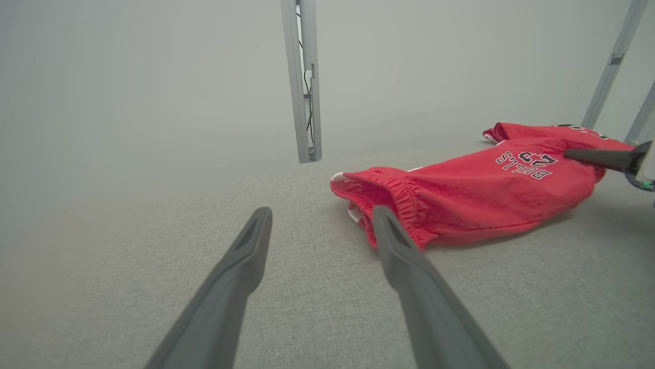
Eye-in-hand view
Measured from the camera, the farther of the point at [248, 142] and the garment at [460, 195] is the point at [248, 142].
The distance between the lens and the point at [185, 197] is 14.0 inches.
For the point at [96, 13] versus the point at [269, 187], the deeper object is the point at [96, 13].
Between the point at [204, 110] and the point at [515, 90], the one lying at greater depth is the point at [515, 90].
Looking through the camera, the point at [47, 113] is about 21.3 inches away.
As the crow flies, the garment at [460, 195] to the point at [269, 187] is 9.7 inches.
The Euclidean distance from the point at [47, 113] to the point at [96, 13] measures 10.0 inches.
